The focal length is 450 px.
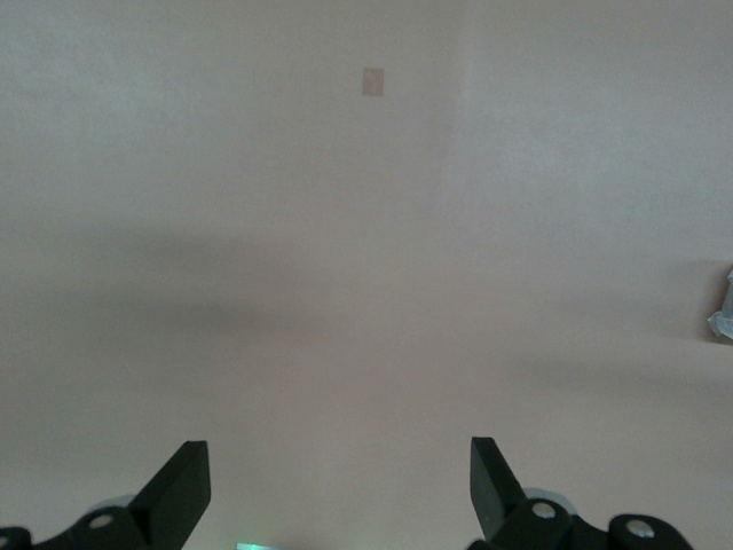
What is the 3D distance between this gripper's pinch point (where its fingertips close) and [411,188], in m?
0.403

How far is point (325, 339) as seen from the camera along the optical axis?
22.17 inches

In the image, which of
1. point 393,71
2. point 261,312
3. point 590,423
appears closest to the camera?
point 393,71

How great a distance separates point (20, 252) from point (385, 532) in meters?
0.602

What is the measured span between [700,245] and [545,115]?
0.837ft

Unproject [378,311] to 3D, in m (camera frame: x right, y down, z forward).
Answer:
(0.011, 0.039, 0.556)

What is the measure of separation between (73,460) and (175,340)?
23.0 centimetres

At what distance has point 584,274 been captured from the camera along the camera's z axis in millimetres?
548

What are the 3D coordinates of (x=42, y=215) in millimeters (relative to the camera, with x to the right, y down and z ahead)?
(-392, -77, 527)

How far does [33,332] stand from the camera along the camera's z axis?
0.558 metres

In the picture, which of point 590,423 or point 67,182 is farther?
point 590,423

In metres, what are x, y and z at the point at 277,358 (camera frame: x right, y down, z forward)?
(-0.118, 0.100, 0.568)

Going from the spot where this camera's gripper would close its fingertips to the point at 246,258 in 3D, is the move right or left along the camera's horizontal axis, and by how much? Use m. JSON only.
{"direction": "left", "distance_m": 0.140}

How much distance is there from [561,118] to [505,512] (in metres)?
0.500

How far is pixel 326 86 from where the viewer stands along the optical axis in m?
0.499

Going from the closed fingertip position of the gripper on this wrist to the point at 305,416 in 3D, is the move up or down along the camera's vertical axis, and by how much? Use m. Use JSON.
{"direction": "down", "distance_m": 0.118}

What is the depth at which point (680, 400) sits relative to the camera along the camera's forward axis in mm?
586

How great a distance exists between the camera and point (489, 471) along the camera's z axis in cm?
12.5

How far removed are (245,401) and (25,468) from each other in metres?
0.320

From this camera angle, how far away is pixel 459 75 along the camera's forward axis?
19.59 inches

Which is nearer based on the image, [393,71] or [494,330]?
[393,71]

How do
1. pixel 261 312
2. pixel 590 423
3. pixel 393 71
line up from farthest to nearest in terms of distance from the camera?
1. pixel 590 423
2. pixel 261 312
3. pixel 393 71

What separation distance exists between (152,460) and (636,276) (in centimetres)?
67.6

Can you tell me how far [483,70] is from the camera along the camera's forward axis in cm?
49.7

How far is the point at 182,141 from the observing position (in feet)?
1.676

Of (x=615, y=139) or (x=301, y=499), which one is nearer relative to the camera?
(x=615, y=139)

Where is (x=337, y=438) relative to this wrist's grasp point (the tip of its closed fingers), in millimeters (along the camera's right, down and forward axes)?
(-34, 150, 429)
